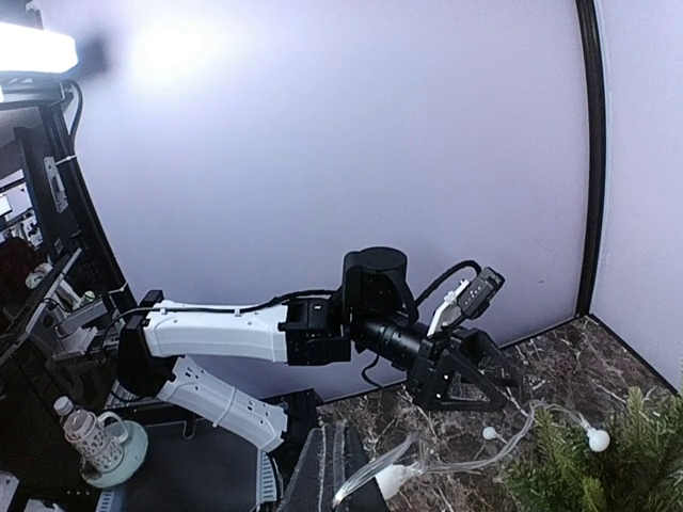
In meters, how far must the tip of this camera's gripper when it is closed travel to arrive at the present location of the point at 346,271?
0.299

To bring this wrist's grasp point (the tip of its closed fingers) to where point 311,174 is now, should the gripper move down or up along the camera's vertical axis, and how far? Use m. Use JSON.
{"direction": "up", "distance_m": 0.186}

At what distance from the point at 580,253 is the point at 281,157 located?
0.725 m

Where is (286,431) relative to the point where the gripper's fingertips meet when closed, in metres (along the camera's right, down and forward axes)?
(-0.069, 0.215, 0.419)

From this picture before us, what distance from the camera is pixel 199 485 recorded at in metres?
0.581

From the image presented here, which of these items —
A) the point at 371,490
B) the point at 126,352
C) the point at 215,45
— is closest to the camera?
the point at 371,490

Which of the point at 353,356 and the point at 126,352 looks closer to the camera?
the point at 126,352

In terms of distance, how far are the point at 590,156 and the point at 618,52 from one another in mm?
241

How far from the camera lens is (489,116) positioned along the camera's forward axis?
0.586m

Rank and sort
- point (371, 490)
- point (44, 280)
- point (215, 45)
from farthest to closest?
point (44, 280)
point (215, 45)
point (371, 490)

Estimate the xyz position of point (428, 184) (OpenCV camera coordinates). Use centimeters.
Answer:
(17.1, -12.9, 62.3)

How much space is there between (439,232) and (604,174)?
1.395 ft

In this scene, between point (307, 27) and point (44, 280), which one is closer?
point (307, 27)

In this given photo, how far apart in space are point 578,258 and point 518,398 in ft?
1.270

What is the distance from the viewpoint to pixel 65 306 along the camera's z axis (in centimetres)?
63.8

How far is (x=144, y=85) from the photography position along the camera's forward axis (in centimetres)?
48.1

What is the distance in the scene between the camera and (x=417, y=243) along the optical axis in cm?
66.9

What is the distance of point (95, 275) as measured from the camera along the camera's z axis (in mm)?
576

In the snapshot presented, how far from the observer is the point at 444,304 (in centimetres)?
36.5

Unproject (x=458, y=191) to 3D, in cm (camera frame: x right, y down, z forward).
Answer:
(23.2, -12.0, 63.7)

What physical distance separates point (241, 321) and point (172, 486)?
47.0 cm

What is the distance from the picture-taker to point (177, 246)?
602 millimetres

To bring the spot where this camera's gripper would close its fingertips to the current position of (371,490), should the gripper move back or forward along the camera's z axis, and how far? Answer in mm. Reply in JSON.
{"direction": "back", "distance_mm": 29}

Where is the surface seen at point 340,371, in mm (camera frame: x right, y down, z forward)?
(20, 251, 772)

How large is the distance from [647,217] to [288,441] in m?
0.790

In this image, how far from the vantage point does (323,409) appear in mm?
725

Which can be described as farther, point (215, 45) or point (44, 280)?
point (44, 280)
